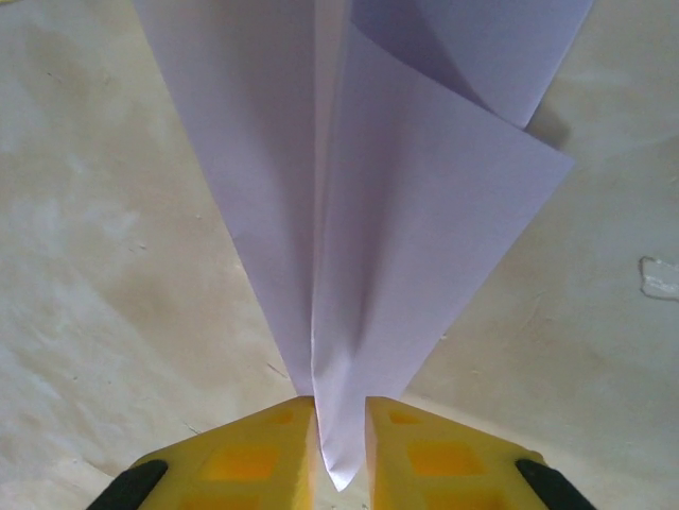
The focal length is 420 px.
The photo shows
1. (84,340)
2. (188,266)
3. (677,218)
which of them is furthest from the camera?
(84,340)

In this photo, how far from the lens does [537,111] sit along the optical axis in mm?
76

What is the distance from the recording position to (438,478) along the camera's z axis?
5.9 cm

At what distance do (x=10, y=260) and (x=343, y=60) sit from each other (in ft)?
0.44

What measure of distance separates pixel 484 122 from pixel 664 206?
35 millimetres

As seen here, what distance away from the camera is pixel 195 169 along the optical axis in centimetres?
10.5

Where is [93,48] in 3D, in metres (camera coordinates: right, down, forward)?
(-0.062, -0.053, 0.104)

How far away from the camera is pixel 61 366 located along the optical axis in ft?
0.49

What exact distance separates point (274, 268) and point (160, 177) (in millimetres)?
39

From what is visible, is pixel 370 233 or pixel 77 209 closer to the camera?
pixel 370 233

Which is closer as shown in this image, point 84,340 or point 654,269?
point 654,269

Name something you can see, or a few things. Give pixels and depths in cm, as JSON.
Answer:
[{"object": "paper plane", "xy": [403, 213], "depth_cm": 8.9}]

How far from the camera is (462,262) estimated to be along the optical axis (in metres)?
0.09

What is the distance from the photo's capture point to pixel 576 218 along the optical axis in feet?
0.26

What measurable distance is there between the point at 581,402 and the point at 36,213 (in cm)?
15.9

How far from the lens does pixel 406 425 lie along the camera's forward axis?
0.07m

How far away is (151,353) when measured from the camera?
13.0 cm

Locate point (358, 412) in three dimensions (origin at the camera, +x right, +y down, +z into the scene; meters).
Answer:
(0.005, 0.040, 0.108)
